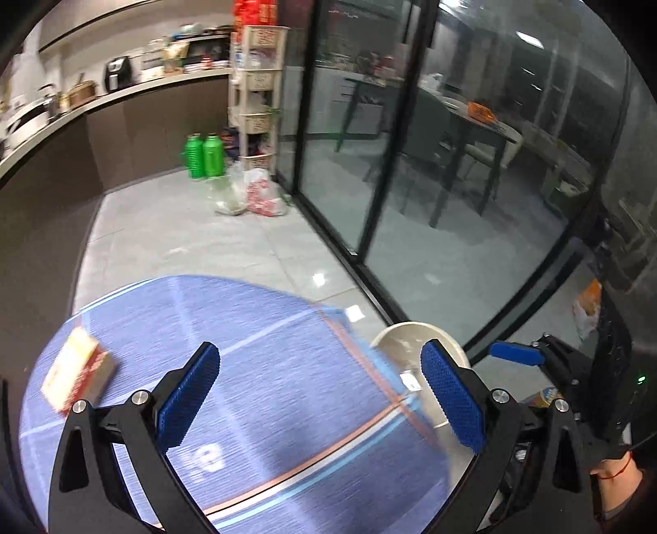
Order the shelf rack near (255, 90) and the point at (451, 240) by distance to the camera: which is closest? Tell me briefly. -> The point at (451, 240) is in front.
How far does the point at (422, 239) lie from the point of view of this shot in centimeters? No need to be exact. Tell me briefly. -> It's roughly 76 centimetres from the lens.
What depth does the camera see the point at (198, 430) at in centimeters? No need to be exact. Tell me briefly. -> Around 19 centimetres.
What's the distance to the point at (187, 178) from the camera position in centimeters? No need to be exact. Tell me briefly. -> Roughly 156 centimetres from the viewpoint.
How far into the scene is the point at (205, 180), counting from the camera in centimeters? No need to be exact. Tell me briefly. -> 156 centimetres, roughly.
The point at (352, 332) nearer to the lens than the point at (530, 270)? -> Yep.
